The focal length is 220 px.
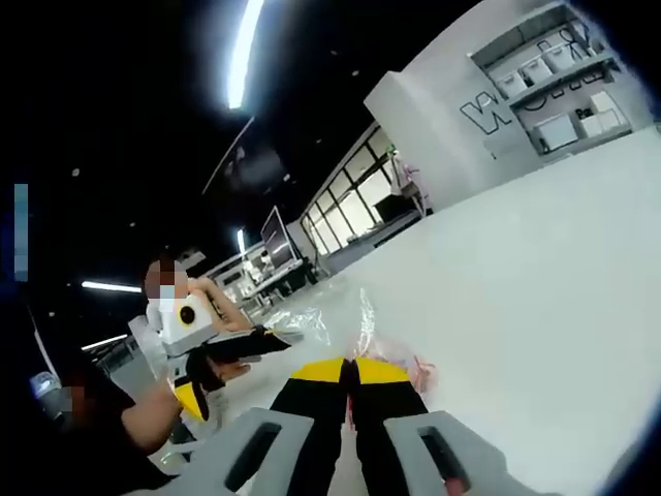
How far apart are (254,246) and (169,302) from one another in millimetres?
6107

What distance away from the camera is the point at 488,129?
1613 mm

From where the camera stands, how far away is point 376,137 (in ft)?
11.73

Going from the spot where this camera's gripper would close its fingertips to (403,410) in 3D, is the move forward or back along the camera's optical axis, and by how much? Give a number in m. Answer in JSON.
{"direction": "back", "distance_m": 0.065}

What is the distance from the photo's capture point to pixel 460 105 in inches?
66.80

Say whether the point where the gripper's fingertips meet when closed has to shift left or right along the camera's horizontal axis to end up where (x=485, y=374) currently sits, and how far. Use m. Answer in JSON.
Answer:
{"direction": "right", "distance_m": 0.083}

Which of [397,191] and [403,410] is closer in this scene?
[403,410]

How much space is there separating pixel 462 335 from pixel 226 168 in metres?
1.12

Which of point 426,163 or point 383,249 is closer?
point 383,249

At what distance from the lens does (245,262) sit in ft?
18.70

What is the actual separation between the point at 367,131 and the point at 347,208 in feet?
6.54

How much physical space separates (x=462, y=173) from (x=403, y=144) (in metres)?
0.91

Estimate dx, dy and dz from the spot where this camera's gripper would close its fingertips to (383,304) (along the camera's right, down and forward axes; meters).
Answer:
(0.055, 0.020, 0.216)

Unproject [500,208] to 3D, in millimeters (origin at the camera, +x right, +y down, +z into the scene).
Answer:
(408, -129, 446)

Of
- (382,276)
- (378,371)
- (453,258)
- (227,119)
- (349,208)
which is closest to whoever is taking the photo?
(378,371)

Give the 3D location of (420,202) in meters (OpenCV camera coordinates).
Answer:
(1.050, -0.752, 2.738)

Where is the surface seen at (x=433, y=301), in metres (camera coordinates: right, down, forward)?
(0.114, 0.055, 0.254)

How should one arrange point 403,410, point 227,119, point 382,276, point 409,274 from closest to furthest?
1. point 403,410
2. point 409,274
3. point 382,276
4. point 227,119

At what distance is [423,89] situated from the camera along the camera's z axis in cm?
188.7

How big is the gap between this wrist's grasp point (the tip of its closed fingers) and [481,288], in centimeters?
16.5

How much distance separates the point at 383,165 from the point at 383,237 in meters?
1.89

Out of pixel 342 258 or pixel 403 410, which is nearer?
pixel 403 410

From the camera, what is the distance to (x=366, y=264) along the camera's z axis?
2.737 feet

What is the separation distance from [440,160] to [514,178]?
958 millimetres

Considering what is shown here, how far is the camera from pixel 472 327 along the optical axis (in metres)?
0.16

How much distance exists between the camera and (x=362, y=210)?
4.84m

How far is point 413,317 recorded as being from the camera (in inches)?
9.60
